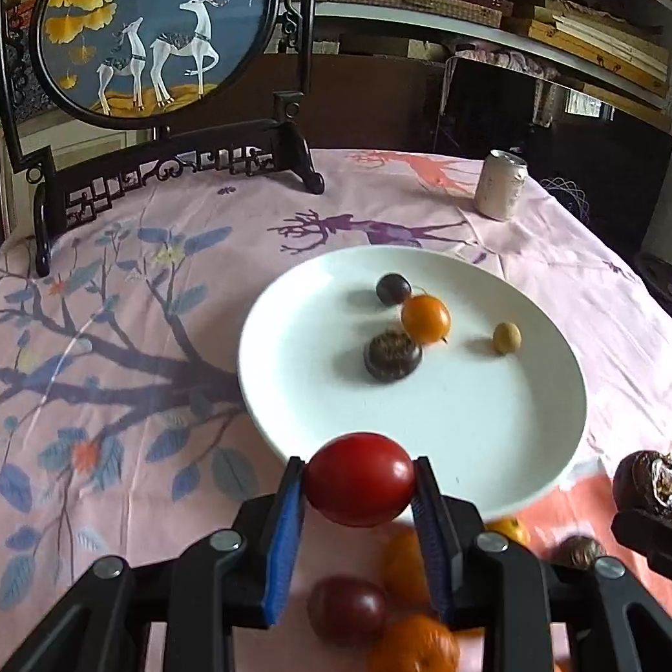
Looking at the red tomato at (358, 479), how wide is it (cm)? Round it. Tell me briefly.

About 3 cm, judging by the image.

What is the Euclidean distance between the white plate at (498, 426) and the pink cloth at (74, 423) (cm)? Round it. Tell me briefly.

Looks like 31 cm.

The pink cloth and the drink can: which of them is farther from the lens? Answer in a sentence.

The drink can is the more distant one.

